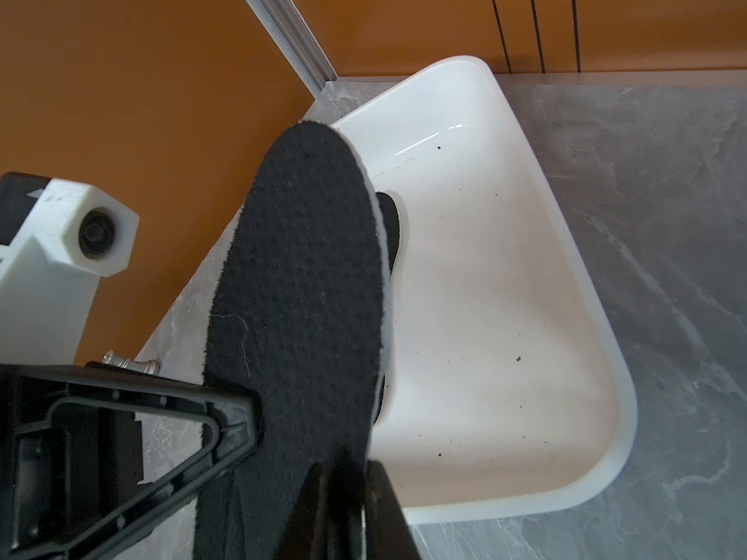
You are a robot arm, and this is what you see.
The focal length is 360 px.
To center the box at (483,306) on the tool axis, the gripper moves 111 millimeters right and 65 millimeters down.
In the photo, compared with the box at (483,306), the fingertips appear lower.
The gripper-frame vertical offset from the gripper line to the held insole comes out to 31 millimeters up.
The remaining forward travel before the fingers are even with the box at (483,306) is 193 millimeters.
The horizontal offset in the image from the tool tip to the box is 111 millimeters right.
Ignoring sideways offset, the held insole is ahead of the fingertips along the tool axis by 38 millimeters.
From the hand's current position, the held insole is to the left.
